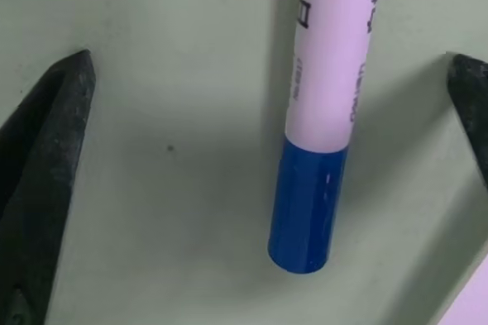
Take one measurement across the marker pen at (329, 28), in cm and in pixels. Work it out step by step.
Physical span: about 1.5 cm
Edge pixels: (297, 24), (369, 33)
Apparent span = sqrt((369 - 297)^2 + (33 - 24)^2) = 73 px
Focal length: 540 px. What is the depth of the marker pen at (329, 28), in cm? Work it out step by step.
Distance from the camera = focal length * physical span / apparent span = 540 * 1.5 / 73 = 11.1 cm
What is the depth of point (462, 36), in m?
0.122
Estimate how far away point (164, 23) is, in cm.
11.9
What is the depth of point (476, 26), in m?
0.121
